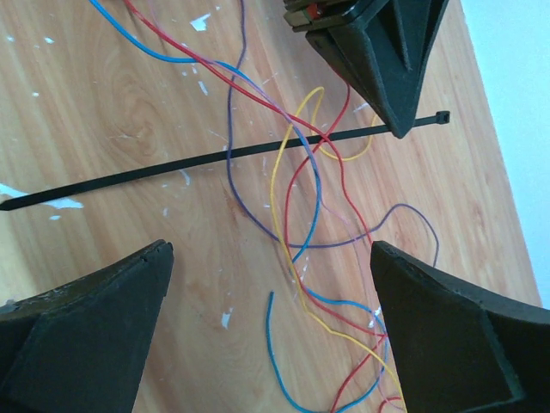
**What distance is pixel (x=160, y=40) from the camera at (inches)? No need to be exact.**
7 inches.

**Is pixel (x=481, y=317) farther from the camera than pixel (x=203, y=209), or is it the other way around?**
Pixel (x=203, y=209).

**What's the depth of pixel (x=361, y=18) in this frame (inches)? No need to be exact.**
6 inches.

